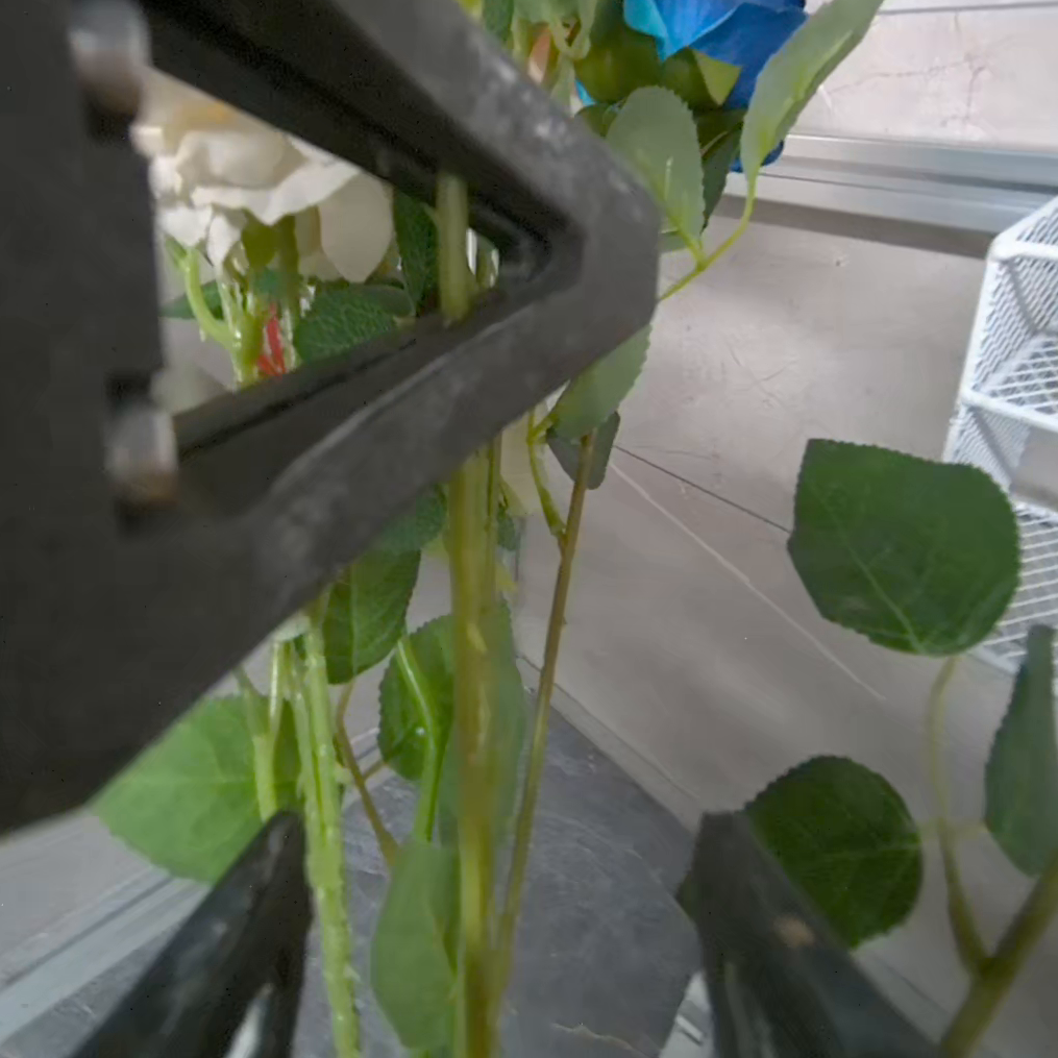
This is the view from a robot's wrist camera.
(1) If a scanner swept across the photo starting from its left edge, which would it reach first, the large leaf located at x=907, y=542 or the white bloom located at x=253, y=182?
Solution: the white bloom
(2) If I drag the large leaf located at x=907, y=542 straight toward the white bloom located at x=253, y=182, which way does it move in the image, right or left?
Solution: left
